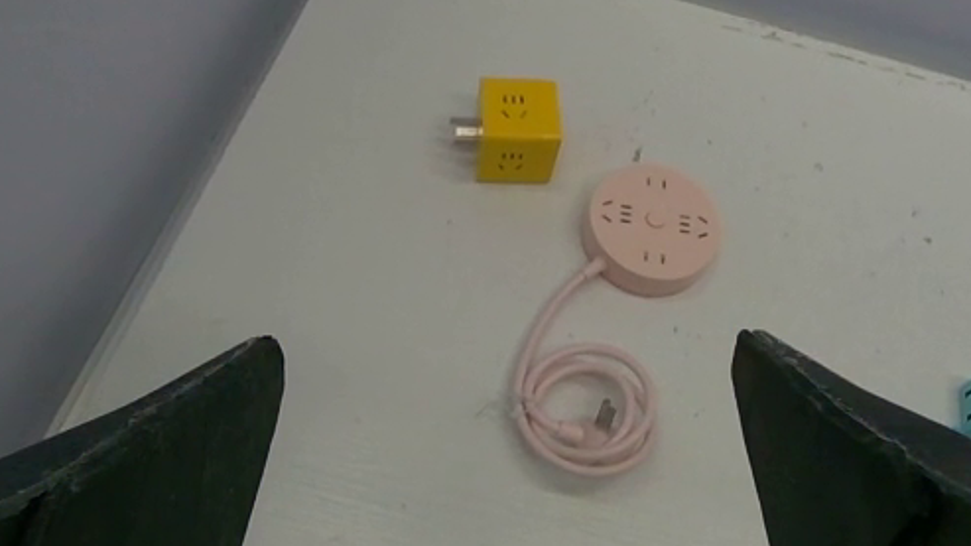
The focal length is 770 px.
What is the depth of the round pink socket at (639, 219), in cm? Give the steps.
Physical size: about 10.0 cm
Endpoints: (602, 181), (696, 276)
Size in pixels = sqrt((696 - 602)^2 + (276 - 181)^2) = 134 px
Depth = focal length * physical size / size in pixels = 770 * 10.0 / 134 = 57.5 cm
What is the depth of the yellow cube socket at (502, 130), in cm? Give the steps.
Physical size: about 8.1 cm
Endpoints: (455, 130), (560, 130)
Size in pixels = 560 - 455 = 105 px
Depth = focal length * physical size / size in pixels = 770 * 8.1 / 105 = 59.4 cm
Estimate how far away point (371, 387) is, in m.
0.499
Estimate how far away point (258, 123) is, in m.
0.593
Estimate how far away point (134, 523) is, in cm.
9.2
